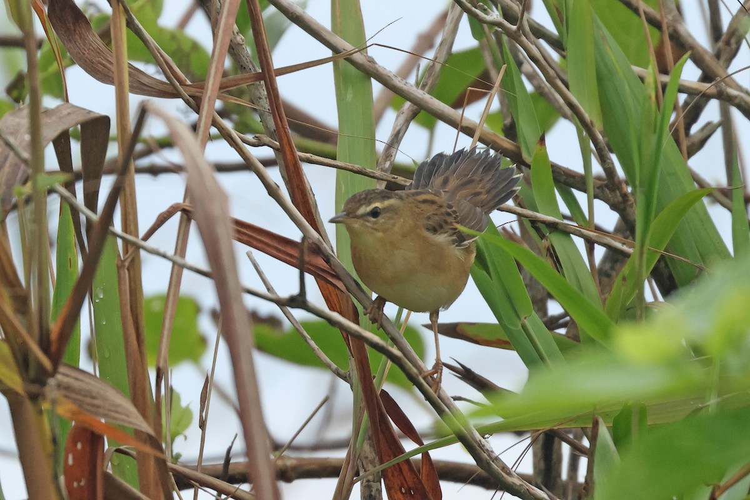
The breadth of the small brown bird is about 0.059 m.
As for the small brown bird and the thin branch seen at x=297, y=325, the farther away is the small brown bird.
